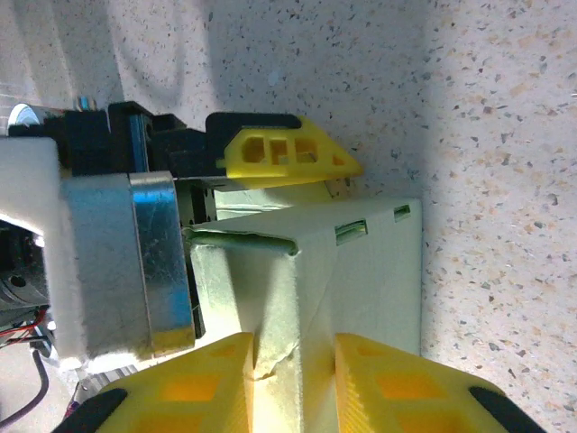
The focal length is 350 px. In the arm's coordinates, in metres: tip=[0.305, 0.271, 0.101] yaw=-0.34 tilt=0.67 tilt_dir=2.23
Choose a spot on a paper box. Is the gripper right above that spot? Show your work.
Paper box: at (297, 275)
Spot straight below the gripper: (295, 351)
Gap right in the picture ≈ 0.006 m
Gap up in the picture ≈ 0.022 m
Picture right, in the arm's axes = (cos(yaw), sin(yaw)) = (cos(-0.34), sin(-0.34)) = (0.943, -0.333)
Picture up, in the arm's axes = (-sin(yaw), cos(yaw)) = (0.333, 0.943)
Move = gap right × picture right + gap up × picture up = 0.006 × (0.943, -0.333) + 0.022 × (0.333, 0.943) = (0.013, 0.019) m
Goal = tip + move = (0.305, 0.271) + (0.013, 0.019) = (0.318, 0.290) m
Distance to move = √(0.013² + 0.019²) = 0.023 m
Lined up (within 0.02 m)? 0.023 ≥ 0.02, so no
